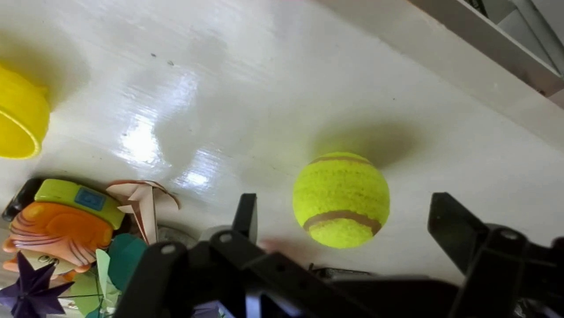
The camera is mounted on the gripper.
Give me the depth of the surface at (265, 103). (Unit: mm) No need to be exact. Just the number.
197
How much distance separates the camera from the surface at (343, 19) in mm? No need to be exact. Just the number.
150
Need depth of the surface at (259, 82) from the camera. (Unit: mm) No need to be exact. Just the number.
184
